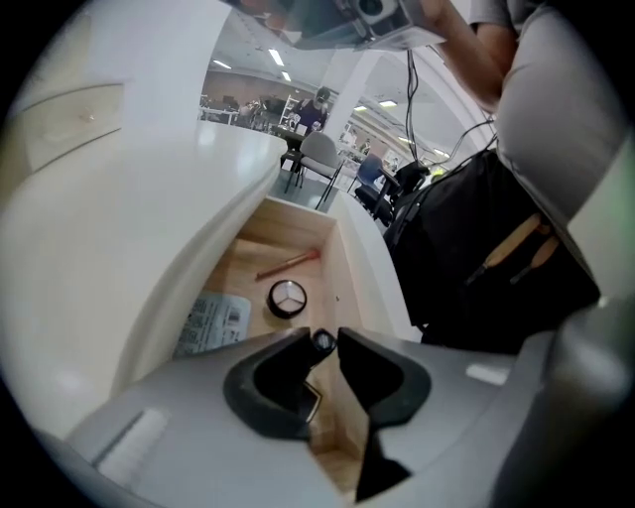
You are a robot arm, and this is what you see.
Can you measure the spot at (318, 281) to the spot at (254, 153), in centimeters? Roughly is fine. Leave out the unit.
21
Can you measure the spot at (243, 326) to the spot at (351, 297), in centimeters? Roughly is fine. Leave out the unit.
13
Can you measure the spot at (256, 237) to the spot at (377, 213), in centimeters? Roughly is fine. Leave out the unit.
148
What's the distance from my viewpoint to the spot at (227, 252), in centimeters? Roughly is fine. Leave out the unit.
21
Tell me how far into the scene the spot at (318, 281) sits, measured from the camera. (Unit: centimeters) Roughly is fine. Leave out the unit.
25
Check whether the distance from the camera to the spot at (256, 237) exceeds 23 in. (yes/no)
no
